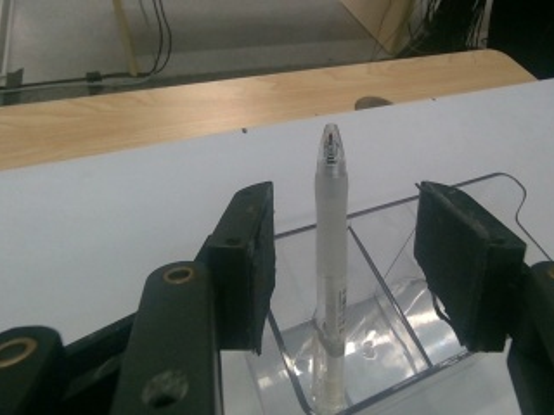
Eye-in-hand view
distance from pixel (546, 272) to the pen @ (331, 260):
75 mm.
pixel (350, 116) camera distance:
344 mm.
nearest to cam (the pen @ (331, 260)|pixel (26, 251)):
The pen @ (331, 260).
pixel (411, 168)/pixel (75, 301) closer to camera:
Pixel (75, 301).
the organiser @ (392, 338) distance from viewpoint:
214 mm.
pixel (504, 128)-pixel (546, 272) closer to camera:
Pixel (546, 272).
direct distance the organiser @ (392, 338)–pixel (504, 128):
261 mm.
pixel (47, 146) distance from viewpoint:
320 mm.
